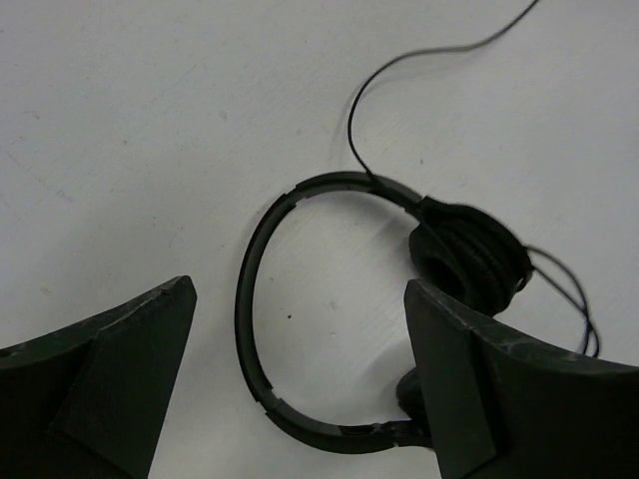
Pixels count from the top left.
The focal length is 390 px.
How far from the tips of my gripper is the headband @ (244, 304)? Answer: around 11.2 centimetres
